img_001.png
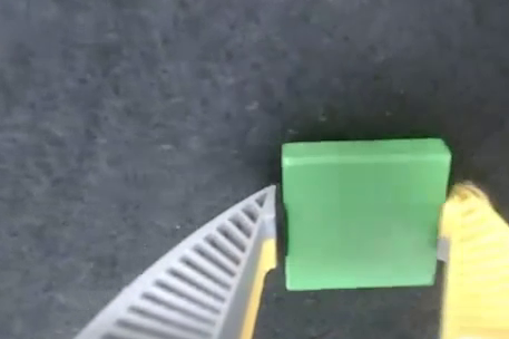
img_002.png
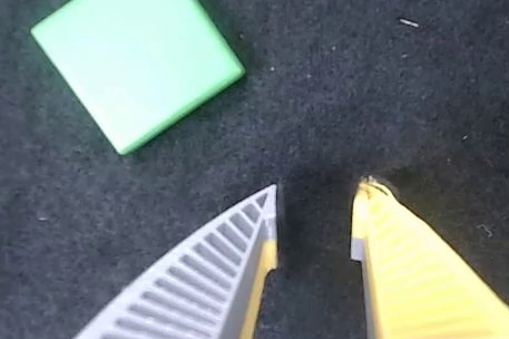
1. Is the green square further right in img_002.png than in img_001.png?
no
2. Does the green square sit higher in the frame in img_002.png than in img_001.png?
yes
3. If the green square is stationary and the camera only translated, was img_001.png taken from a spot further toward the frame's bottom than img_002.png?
no
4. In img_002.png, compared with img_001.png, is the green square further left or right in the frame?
left
